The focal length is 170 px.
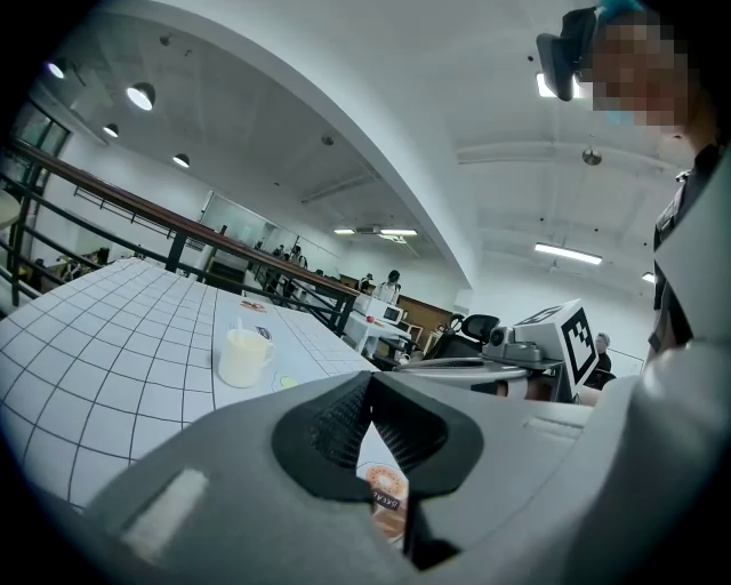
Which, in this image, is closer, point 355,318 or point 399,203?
point 355,318

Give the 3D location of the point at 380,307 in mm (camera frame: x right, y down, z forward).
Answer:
(145, 234, 2150)

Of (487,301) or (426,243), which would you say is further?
(426,243)

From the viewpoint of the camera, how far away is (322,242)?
5.87 m

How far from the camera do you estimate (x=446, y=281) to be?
4.38 m

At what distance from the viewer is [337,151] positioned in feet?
9.38

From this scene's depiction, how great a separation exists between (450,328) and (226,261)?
617.2 cm

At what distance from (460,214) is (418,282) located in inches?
101.69

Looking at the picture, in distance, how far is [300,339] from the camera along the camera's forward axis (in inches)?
23.84

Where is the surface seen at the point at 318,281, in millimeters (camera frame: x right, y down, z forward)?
(-363, -55, 1191)

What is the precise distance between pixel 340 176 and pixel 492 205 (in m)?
3.32

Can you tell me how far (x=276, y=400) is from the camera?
0.06 meters

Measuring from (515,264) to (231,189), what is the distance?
794.0 centimetres

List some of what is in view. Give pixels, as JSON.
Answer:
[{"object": "doughnut-print card", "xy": [385, 485]}]

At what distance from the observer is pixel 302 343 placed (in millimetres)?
584

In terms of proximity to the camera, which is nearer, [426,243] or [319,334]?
[319,334]

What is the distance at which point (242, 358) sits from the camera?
0.25 m

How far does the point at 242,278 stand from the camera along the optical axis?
180.56 inches
